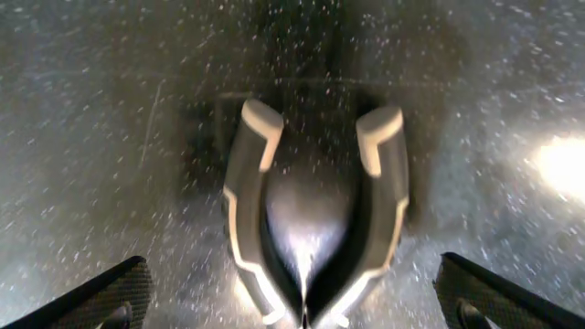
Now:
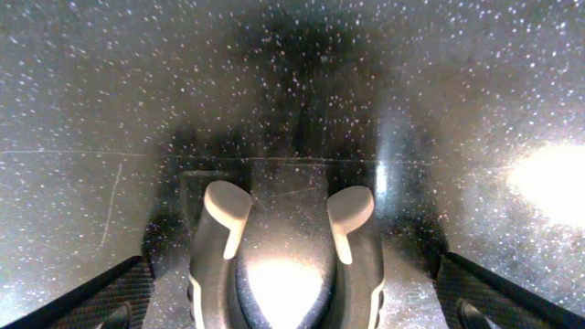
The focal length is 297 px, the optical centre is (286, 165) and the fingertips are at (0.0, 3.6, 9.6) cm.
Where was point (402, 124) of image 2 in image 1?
[431, 45]
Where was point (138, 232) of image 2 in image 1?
[174, 155]
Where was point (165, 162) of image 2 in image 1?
[202, 82]
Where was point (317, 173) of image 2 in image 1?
[347, 95]
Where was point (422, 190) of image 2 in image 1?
[447, 114]
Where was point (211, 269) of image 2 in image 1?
[247, 181]
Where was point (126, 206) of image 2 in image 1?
[163, 129]
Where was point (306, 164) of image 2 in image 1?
[337, 85]
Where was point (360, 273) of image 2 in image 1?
[387, 185]
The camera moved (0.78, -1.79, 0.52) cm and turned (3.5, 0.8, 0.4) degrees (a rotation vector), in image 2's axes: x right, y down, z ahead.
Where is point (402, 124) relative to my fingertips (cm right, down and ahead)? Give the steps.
In image 1: (431, 45)
Lens distortion: small
With the camera's turn undone = (431, 45) rotated by (-3.5, -0.8, -0.4) degrees = (422, 65)
Disparity in y = 65 - 124 = -59 px
Pixels from centre = 65 - 165 = -100 px
Depth = (focal length * move down - pixels from centre * move ahead) / disparity = (297 * (-1.79) - (-100) * 0.52) / (-59) = (-531.63 - (-52)) / (-59) = -479.63 / (-59) = 8.1 cm
Right of the camera = (x - centre x) * depth / focal length = (402 - 286) * 8.1 / 297 = 3.2 cm
Down from the camera = (y - centre y) * depth / focal length = (124 - 165) * 8.1 / 297 = -1.1 cm
From the fingertips = (right, down, depth) - fingertips = (3.2, -1.1, 8.1) - (0.0, 3.6, 9.6) = (3.2, -4.7, -1.5) cm
Between the fingers? no
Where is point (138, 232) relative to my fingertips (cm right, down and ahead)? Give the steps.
In image 1: (174, 155)
Lens distortion: small
With the camera's turn undone = (174, 155) rotated by (-3.5, -0.8, -0.4) degrees = (169, 174)
Disparity in y = 174 - 232 = -58 px
Pixels from centre = 174 - 165 = 9 px
Depth = (focal length * move down - pixels from centre * move ahead) / disparity = (297 * (-1.79) - 9 * 0.52) / (-58) = (-531.63 - 4.68) / (-58) = -536.31 / (-58) = 9.2 cm
Right of the camera = (x - centre x) * depth / focal length = (138 - 286) * 9.2 / 297 = -4.6 cm
Down from the camera = (y - centre y) * depth / focal length = (232 - 165) * 9.2 / 297 = 2.1 cm
From the fingertips = (right, down, depth) - fingertips = (-4.6, 2.1, 9.2) - (0.0, 3.6, 9.6) = (-4.6, -1.5, -0.4) cm
Between the fingers? maybe
